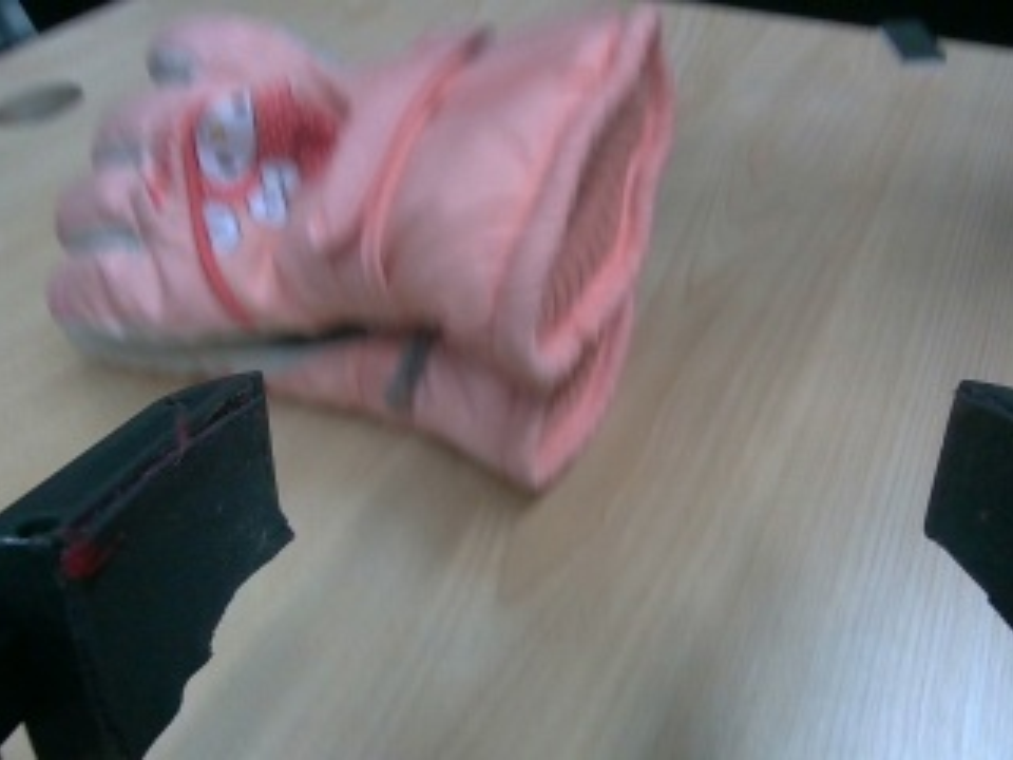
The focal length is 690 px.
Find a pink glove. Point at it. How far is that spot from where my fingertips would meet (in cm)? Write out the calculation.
Where the fingertips would meet: pixel (596, 426), depth: about 11.4 cm
Pink glove: pixel (413, 194), depth: about 16.5 cm
Forward = object depth - fingertip depth = 16.5 - 11.4 = 5.1 cm
Right of the fingertips: about -4.0 cm
Down from the fingertips: about -5.2 cm
Total distance = sqrt(forward^2 + right^2 + down^2) = sqrt(5.1^2 + (-4.0)^2 + (-5.2)^2) = 8.3 cm
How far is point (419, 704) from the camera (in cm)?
16.3
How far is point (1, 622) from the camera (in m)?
0.057
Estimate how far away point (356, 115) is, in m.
0.179
